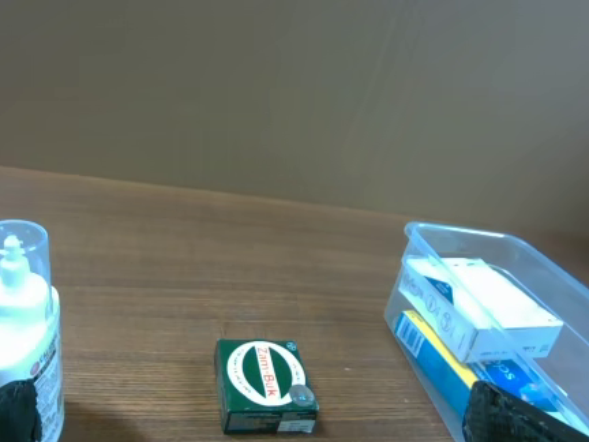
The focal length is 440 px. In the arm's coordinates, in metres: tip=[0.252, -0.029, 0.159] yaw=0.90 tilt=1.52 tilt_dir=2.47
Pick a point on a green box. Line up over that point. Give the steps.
Green box: at (263, 390)
Spot straight below the gripper: below the image
Error right in the image ≈ 0.025 m
Error up in the image ≈ 0.142 m
Image right, in the arm's axes = (cos(yaw), sin(yaw)) = (cos(0.90), sin(0.90)) = (0.622, 0.783)
Image up, in the arm's axes = (-sin(yaw), cos(yaw)) = (-0.783, 0.622)
Move = error right · image right + error up · image up = 0.025 · (0.622, 0.783) + 0.142 · (-0.783, 0.622) = (-0.096, 0.108) m
Target = tip + move = (0.252, -0.029) + (-0.096, 0.108) = (0.156, 0.079) m
Distance to move = √((-0.096)² + 0.108²) = 0.144 m
Lined up already (within 0.02 m)? 0.144 ≥ 0.02, so no
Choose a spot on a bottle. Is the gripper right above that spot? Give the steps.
Bottle: at (15, 345)
Spot straight below the gripper: below the image
Error right in the image ≈ -0.097 m
Error up in the image ≈ 0.081 m
Image right, in the arm's axes = (cos(yaw), sin(yaw)) = (cos(0.90), sin(0.90)) = (0.622, 0.783)
Image up, in the arm's axes = (-sin(yaw), cos(yaw)) = (-0.783, 0.622)
Move = error right · image right + error up · image up = -0.097 · (0.622, 0.783) + 0.081 · (-0.783, 0.622) = (-0.124, -0.026) m
Target = tip + move = (0.252, -0.029) + (-0.124, -0.026) = (0.128, -0.055) m
Distance to move = √((-0.124)² + (-0.026)²) = 0.127 m
Lined up (within 0.02 m)? 0.127 ≥ 0.02, so no
